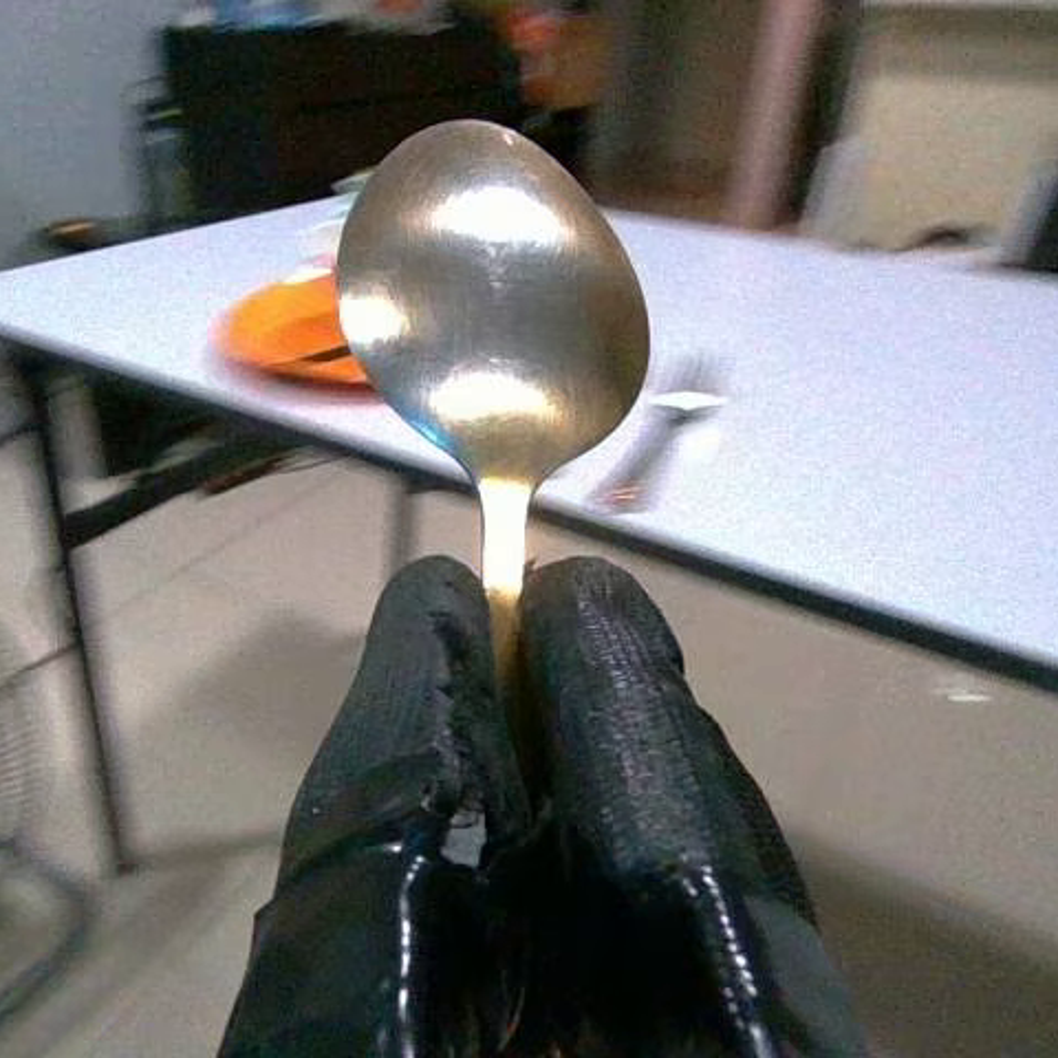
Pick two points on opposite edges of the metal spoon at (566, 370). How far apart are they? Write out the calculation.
Physical size ≈ 3.5 cm
Edge pixels: (421, 436), (648, 334)
Size in pixels = sqrt((648 - 421)^2 + (436 - 334)^2) = 249 px
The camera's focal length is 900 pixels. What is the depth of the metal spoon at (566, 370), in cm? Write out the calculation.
Depth = focal length * physical size / size in pixels = 900 * 3.5 / 249 = 12.7 cm
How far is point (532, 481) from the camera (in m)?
0.120
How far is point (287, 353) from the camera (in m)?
0.554
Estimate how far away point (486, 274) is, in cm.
12.2
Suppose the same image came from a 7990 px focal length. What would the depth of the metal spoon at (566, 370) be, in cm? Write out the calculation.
Depth = focal length * physical size / size in pixels = 7990 * 3.5 / 249 = 112.3 cm
